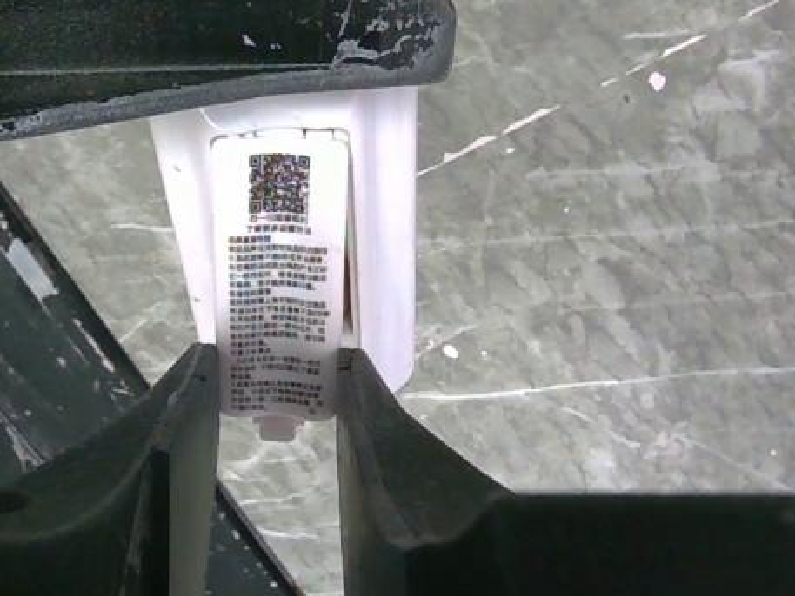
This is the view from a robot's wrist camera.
(1) Where along the depth axis is the labelled battery cover, counting from the camera?
Solution: 139 mm
(2) need width of the labelled battery cover
Solution: 23 mm
